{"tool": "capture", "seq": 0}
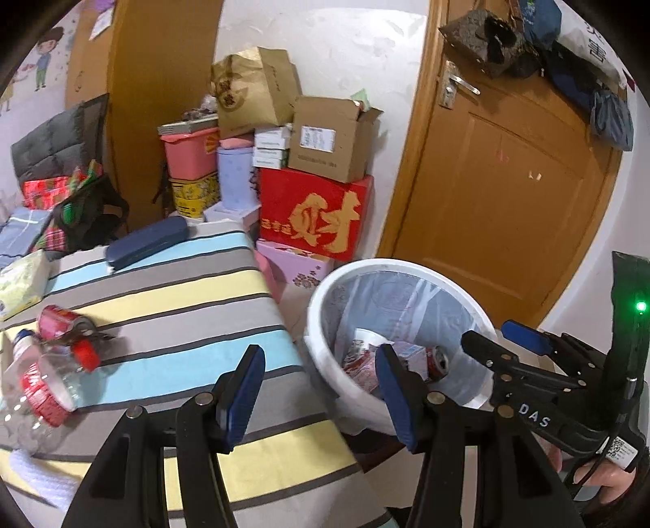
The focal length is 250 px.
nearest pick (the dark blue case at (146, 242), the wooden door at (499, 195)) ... The dark blue case.
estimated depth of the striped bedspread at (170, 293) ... 0.26 m.
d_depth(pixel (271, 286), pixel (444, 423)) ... 0.83 m.
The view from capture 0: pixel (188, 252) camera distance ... 0.32 m.
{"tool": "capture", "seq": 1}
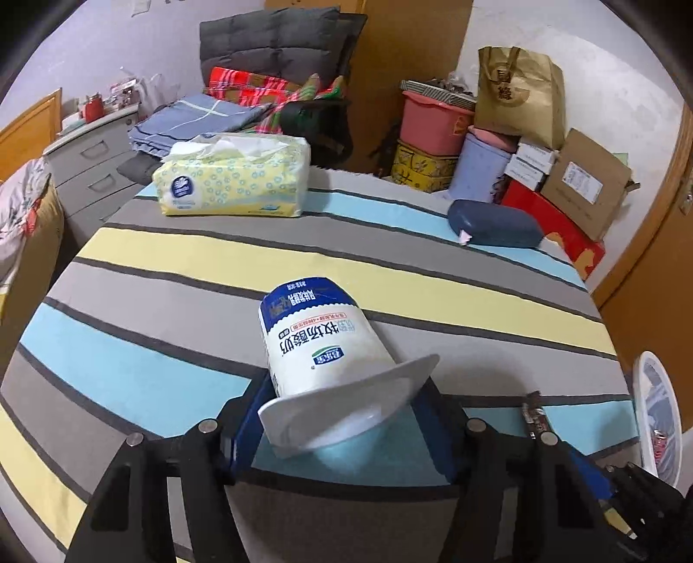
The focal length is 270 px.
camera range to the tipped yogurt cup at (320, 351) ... 0.09 m.
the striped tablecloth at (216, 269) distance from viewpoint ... 0.16 m.
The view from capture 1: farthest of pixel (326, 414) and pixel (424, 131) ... Pixel (424, 131).
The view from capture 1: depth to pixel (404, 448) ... 0.11 m.
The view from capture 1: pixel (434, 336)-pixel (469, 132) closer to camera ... Pixel (434, 336).
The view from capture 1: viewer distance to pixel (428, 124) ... 0.70 m.
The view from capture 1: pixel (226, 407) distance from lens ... 0.08 m.
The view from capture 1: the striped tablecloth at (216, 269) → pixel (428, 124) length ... 0.85 m.
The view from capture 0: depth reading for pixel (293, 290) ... 1.02 m.
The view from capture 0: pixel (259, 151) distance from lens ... 0.76 m.
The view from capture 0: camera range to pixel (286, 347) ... 0.23 m.
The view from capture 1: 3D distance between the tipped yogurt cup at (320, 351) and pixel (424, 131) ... 0.90 m.
